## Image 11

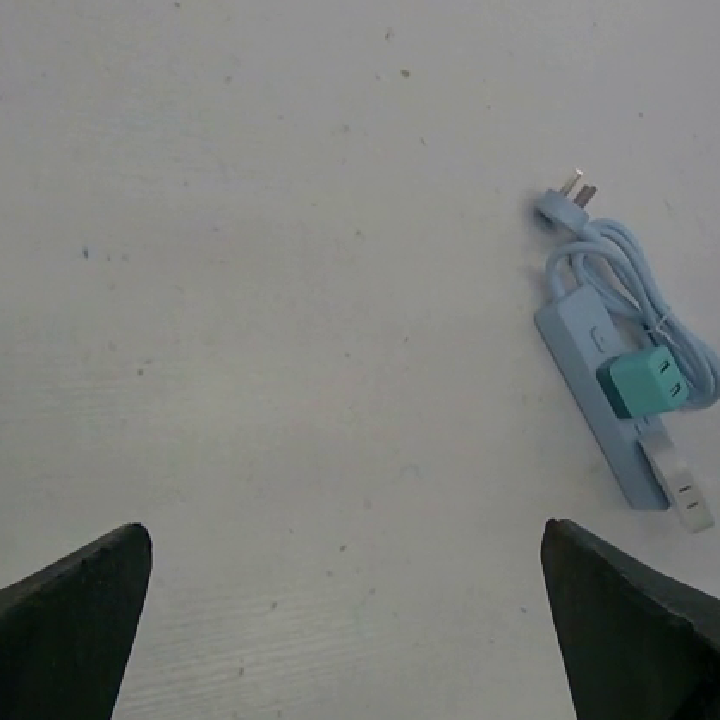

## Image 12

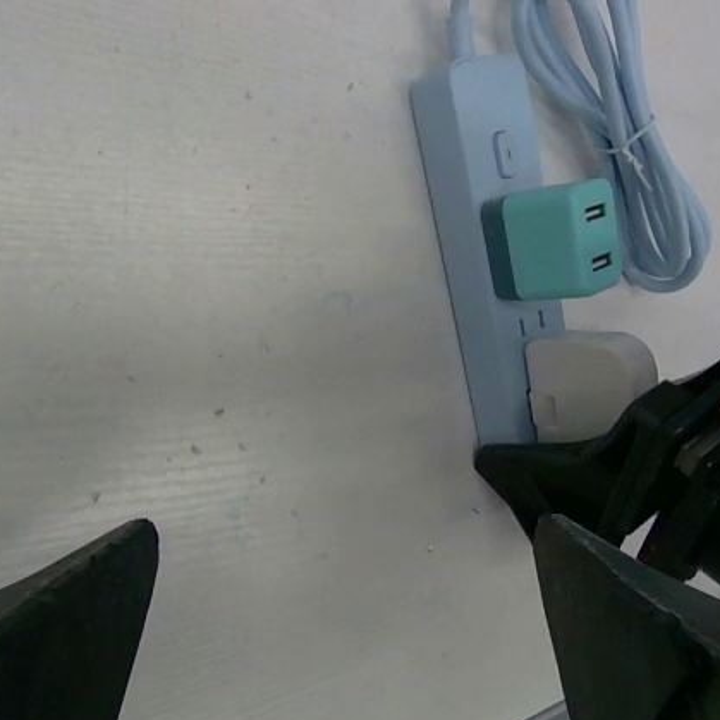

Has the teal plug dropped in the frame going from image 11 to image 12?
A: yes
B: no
B
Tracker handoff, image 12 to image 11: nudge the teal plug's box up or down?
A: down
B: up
A
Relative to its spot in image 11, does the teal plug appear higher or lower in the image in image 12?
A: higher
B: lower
A
